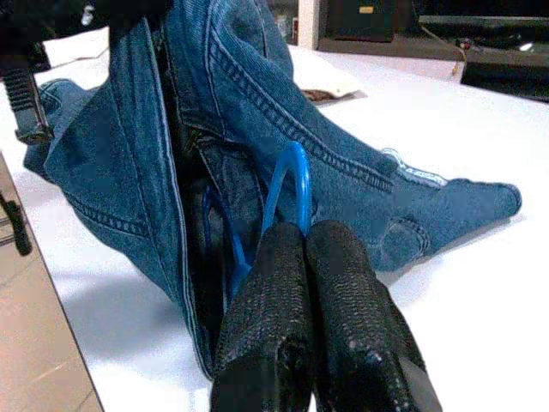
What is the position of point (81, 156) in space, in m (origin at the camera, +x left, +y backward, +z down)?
(0.103, -0.183, -0.025)

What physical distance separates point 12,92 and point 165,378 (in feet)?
0.57

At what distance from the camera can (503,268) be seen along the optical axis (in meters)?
0.27

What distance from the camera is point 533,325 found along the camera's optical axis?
0.744 feet

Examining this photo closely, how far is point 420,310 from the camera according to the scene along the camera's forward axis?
0.24m

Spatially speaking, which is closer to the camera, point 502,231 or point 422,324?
point 422,324

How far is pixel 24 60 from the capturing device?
16.8 cm

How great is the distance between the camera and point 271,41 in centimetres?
20.3

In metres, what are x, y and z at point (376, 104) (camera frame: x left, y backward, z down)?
(-0.168, -0.571, -0.164)

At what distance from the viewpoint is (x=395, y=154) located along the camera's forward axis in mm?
421

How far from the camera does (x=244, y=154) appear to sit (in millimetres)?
187

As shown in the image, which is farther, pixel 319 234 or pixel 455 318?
pixel 455 318

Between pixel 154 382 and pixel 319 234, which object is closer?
pixel 319 234

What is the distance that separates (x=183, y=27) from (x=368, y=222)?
0.15m

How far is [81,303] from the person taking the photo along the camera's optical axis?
24.4 centimetres

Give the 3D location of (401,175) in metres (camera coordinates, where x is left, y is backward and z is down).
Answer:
(-0.134, -0.365, -0.029)

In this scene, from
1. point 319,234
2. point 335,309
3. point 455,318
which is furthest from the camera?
point 455,318

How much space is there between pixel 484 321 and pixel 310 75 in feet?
1.39

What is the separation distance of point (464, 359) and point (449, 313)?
0.03 m

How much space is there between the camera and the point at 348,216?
0.21m

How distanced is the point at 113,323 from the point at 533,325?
0.28m

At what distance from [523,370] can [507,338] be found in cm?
2.1

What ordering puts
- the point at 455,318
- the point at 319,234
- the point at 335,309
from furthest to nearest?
the point at 455,318 → the point at 319,234 → the point at 335,309
